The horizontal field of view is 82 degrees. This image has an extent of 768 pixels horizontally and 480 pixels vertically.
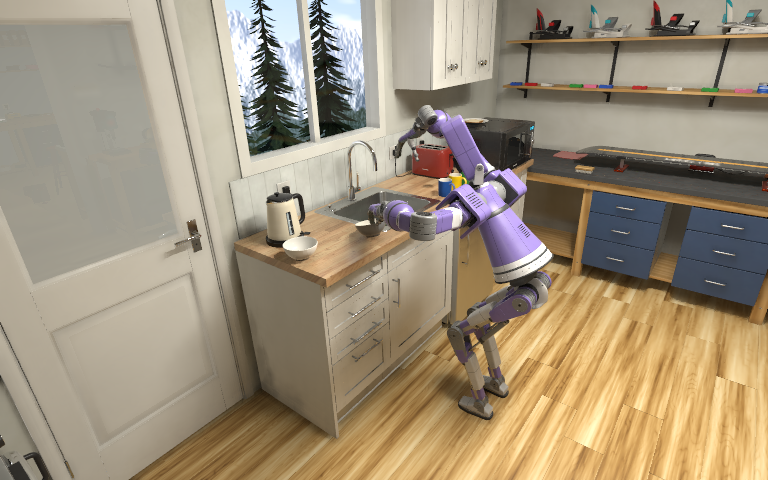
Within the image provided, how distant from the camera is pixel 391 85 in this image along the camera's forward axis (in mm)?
2803

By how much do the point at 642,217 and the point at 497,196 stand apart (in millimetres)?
1693

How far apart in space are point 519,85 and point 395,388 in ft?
8.649

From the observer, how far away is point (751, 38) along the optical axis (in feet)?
9.336

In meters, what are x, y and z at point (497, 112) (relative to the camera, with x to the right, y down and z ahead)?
(1.038, -1.167, 4.056)

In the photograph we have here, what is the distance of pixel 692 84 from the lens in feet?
10.211

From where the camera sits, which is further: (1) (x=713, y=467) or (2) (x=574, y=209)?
(2) (x=574, y=209)

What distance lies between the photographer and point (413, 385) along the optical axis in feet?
8.148

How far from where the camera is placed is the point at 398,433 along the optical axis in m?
2.186

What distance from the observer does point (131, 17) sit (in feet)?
5.190

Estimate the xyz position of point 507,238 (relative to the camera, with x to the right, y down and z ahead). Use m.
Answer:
(0.515, -0.006, 1.849)

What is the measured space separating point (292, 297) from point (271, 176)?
64.3 cm

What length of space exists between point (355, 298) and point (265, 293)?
0.440m

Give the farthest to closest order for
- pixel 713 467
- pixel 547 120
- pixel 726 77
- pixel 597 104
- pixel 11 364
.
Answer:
pixel 547 120 → pixel 597 104 → pixel 726 77 → pixel 713 467 → pixel 11 364

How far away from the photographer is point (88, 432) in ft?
5.917

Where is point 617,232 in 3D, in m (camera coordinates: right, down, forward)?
(1.669, -0.054, 3.168)

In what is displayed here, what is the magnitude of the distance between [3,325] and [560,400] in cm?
243.9

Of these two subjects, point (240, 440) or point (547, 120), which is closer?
point (240, 440)

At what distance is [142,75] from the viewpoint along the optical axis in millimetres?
1659

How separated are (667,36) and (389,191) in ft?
6.977

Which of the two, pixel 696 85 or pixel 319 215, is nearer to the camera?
pixel 319 215

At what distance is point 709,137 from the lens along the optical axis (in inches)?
124.29

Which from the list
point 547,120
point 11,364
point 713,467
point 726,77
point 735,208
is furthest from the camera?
point 547,120
